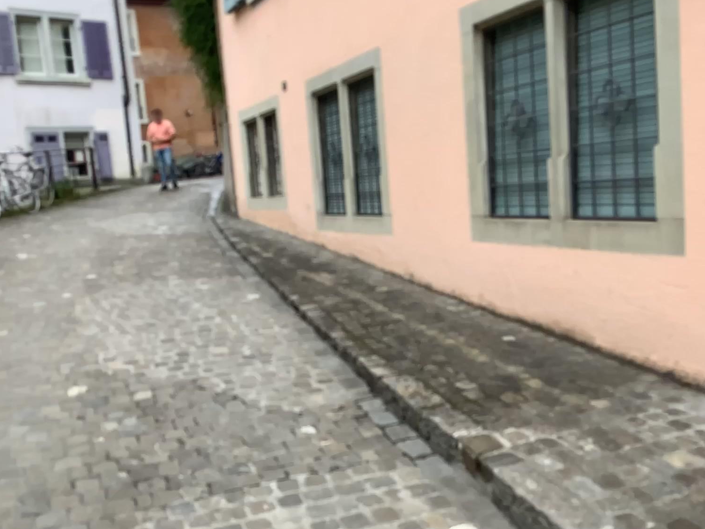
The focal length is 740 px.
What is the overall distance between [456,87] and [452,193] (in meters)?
0.67

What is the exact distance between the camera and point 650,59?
10.8 feet

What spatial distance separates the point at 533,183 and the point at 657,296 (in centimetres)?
104

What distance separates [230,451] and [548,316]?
196cm

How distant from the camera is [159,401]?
3.46 metres

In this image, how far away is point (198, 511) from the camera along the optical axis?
252 cm

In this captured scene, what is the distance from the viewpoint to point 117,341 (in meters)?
4.35

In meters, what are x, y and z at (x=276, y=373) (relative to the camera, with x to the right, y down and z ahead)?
(-0.40, 0.57, 3.81)

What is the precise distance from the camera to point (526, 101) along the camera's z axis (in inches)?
164

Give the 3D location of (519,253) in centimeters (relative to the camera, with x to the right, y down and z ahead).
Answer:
(95, -6, 424)

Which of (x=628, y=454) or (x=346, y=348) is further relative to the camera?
(x=346, y=348)

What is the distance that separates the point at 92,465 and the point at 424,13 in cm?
352

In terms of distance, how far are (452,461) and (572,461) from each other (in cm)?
45

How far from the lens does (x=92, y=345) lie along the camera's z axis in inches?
169

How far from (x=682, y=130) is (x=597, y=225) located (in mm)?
693

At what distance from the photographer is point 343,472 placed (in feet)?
9.16

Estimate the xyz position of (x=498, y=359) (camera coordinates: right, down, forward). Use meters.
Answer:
(0.72, 0.47, 3.67)

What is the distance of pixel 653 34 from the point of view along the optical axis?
325 cm

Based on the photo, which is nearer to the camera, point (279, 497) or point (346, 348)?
point (279, 497)

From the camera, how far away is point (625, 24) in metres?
3.44
